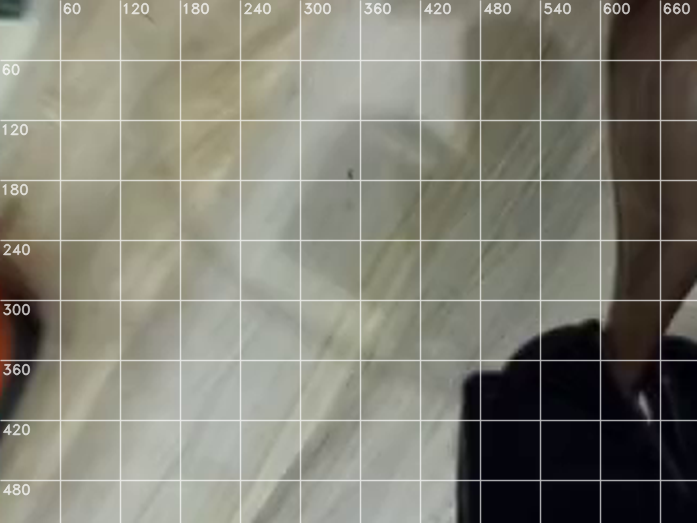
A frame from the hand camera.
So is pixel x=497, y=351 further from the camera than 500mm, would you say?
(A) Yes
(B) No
(B)

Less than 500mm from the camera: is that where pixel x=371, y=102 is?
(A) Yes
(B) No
(A)

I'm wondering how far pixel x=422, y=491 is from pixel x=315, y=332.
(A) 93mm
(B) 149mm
(A)

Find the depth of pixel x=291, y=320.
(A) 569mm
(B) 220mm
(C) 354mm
(C)

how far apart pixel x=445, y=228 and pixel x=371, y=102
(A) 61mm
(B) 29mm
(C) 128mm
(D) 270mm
(A)

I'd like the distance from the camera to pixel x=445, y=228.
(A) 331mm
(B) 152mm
(A)

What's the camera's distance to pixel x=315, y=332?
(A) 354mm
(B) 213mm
(A)

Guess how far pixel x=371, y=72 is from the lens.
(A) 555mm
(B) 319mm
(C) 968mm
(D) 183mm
(B)

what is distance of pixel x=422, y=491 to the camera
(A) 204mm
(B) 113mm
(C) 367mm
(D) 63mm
(C)

